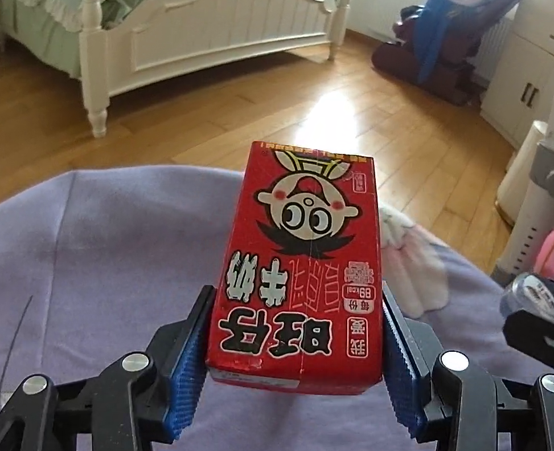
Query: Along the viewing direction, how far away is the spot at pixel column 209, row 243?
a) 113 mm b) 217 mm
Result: b
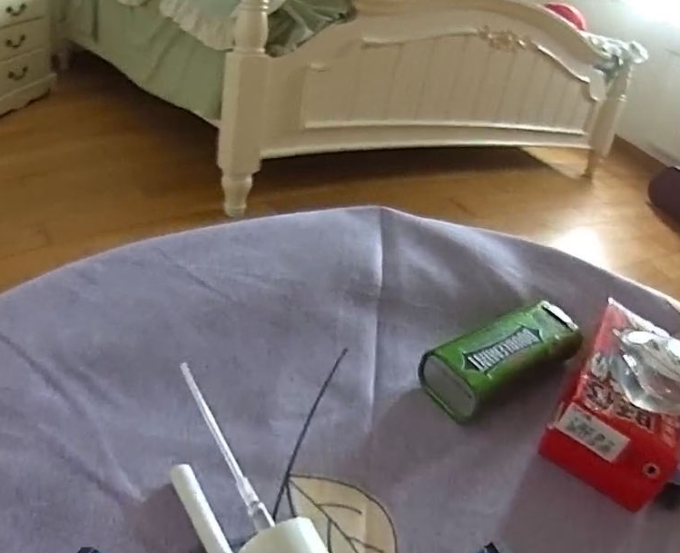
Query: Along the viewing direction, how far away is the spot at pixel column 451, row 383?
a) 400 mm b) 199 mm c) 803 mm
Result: b
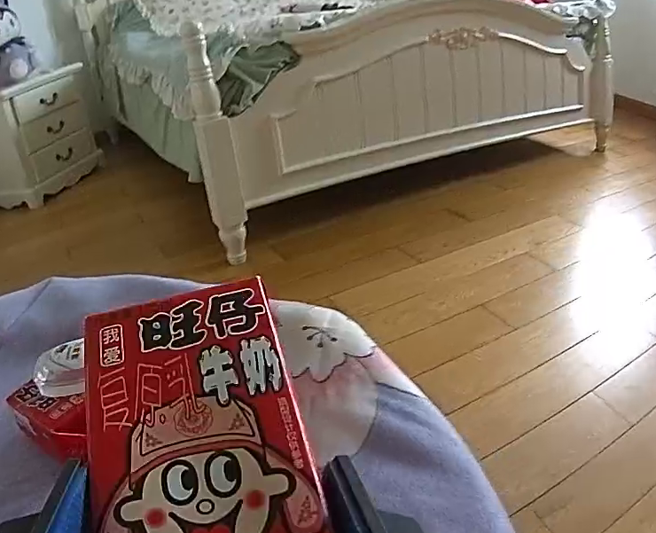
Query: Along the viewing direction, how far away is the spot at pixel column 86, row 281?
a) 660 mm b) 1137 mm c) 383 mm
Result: c
